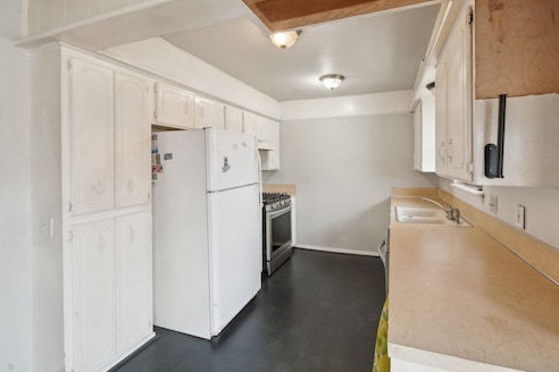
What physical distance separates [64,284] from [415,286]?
198cm

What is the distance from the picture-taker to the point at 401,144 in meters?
3.55

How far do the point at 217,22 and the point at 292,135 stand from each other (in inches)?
119

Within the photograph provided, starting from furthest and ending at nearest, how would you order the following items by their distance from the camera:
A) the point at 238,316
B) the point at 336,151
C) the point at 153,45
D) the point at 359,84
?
the point at 336,151
the point at 359,84
the point at 238,316
the point at 153,45

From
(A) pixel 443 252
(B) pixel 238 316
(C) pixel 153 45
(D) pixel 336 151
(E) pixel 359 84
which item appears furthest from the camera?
(D) pixel 336 151

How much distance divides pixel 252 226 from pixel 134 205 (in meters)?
1.13

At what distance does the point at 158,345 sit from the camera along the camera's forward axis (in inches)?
86.7

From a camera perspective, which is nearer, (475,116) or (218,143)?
(475,116)

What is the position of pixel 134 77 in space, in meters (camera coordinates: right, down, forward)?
(-1.09, -0.84, 1.98)

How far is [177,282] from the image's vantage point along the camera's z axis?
2.31 m

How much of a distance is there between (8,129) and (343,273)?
328cm

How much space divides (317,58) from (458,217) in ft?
6.65

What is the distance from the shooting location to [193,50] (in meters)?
2.33

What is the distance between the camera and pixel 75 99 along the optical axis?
1650 mm

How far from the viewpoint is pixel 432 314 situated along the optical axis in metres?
0.84

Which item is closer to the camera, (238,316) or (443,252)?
(443,252)

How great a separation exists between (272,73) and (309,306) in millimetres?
2572

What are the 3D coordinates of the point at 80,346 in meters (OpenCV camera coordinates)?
(-1.23, 0.99, 1.80)

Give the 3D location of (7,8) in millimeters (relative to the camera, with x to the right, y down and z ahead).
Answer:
(-1581, -1057, 1568)

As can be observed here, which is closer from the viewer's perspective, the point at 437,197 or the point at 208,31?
the point at 208,31

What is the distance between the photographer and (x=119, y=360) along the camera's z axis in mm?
2018

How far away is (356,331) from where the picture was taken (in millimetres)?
2179

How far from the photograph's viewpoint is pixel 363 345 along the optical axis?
2021 millimetres
